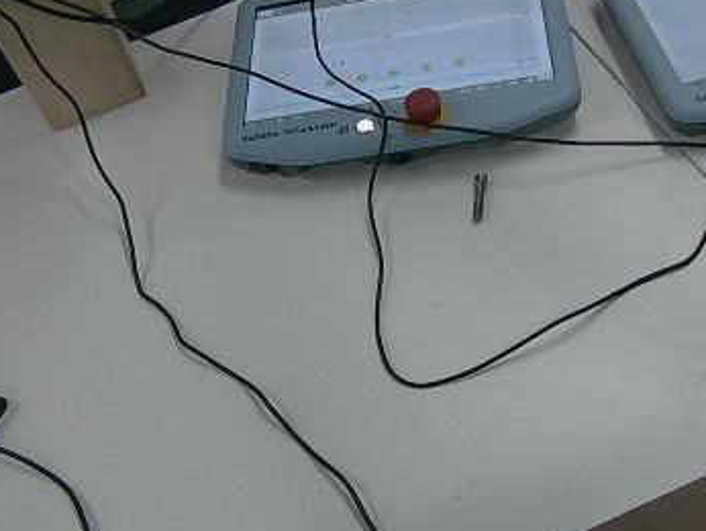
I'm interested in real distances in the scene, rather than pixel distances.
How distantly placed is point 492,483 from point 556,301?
0.148 meters

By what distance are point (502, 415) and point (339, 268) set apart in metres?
0.184

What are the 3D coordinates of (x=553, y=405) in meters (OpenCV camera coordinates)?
(0.133, 0.092, 0.617)

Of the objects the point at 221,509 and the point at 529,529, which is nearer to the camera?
the point at 529,529

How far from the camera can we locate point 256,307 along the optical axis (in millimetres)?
724

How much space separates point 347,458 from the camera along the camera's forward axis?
24.60 inches

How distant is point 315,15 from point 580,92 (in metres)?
0.269

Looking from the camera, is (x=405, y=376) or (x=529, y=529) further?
(x=405, y=376)

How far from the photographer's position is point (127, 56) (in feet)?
2.885

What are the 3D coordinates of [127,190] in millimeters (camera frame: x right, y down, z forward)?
(-195, -64, 837)

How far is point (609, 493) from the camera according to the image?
22.45 inches

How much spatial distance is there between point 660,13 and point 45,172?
55.4 cm

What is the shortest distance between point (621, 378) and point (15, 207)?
54.5 cm

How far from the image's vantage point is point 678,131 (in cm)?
74.4

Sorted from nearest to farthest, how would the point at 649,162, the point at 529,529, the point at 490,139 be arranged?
the point at 529,529
the point at 649,162
the point at 490,139

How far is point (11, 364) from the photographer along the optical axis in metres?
0.741

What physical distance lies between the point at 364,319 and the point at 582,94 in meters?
0.277

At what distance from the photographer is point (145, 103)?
2.974 ft

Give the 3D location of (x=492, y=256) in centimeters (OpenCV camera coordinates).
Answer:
(10.5, -0.7, 70.7)

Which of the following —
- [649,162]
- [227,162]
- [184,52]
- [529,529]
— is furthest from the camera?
[184,52]

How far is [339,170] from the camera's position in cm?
79.8

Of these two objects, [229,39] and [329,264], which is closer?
[329,264]

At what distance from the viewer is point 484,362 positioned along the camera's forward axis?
2.134 ft
